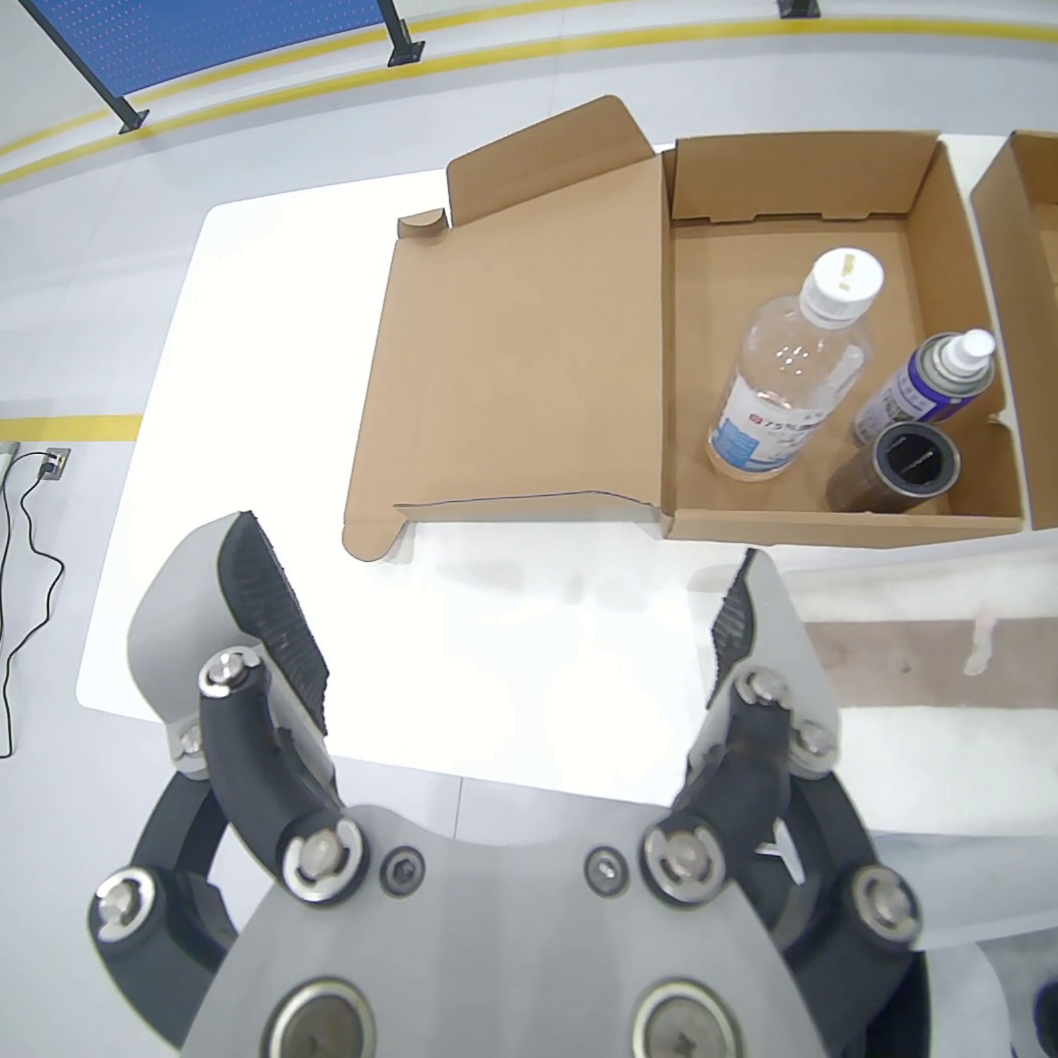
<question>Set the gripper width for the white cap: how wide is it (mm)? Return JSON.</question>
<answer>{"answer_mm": 29}</answer>
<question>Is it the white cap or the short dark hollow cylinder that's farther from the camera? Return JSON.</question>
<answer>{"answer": "short dark hollow cylinder"}</answer>
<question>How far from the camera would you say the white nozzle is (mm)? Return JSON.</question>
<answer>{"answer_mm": 250}</answer>
